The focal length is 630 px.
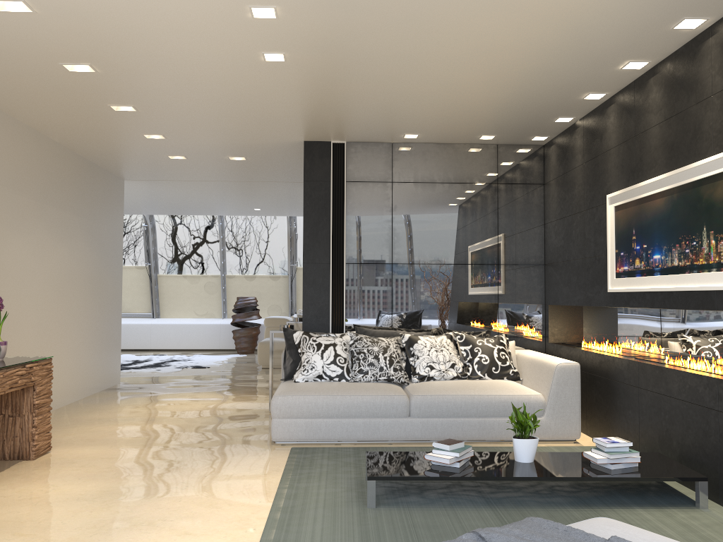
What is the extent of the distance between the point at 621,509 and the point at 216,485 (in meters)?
2.49

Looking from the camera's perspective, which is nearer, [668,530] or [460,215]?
[668,530]

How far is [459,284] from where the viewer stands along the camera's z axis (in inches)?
264

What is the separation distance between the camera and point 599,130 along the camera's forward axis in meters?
5.40

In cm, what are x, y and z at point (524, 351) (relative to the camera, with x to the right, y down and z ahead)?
(166, 82, 638)

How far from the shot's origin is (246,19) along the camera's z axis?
377cm

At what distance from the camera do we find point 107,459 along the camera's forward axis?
474 centimetres

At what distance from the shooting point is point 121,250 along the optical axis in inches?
350

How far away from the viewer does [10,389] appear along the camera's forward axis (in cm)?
435

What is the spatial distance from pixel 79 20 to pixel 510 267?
184 inches

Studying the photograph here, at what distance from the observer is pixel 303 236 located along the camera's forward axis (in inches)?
262

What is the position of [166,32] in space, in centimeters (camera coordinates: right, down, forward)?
(-123, -151, 396)

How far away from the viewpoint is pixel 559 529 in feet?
6.82

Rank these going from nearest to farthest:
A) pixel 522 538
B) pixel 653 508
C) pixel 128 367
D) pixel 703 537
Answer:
pixel 522 538, pixel 703 537, pixel 653 508, pixel 128 367

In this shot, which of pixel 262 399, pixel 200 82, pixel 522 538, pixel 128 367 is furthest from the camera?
pixel 128 367

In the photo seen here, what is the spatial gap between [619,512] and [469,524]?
0.91 m

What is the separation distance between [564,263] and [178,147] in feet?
14.2

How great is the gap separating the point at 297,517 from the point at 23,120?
472 centimetres

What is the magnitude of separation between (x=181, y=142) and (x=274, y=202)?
168 inches

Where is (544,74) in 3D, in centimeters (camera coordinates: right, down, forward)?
(137, -147, 467)

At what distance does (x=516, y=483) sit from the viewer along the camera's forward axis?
4.11 m

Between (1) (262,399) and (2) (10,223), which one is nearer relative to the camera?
(2) (10,223)
